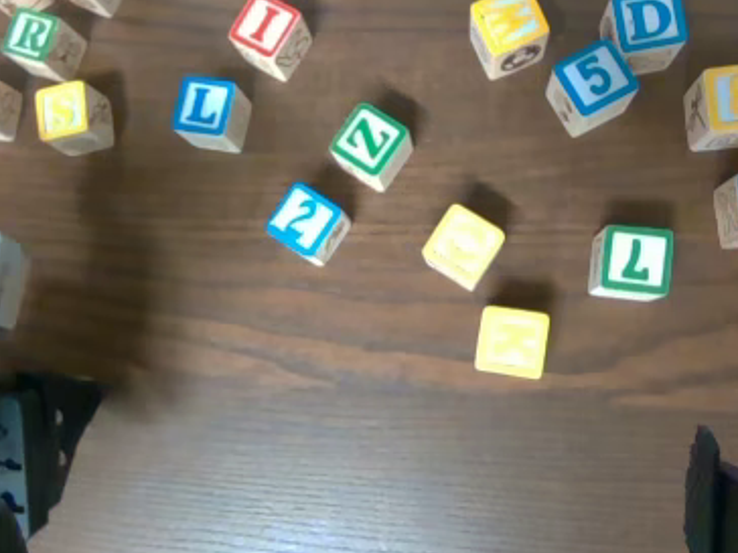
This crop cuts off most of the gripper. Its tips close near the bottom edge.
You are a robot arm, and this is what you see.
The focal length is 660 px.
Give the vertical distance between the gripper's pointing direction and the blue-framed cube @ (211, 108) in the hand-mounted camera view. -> 0.7 inches up.
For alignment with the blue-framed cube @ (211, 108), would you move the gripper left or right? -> Left.
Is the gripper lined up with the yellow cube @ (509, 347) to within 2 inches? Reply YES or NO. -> NO.
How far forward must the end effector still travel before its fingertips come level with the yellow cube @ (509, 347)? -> 7.8 inches.
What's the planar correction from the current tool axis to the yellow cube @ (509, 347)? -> 3.2 inches right, 3.1 inches down.
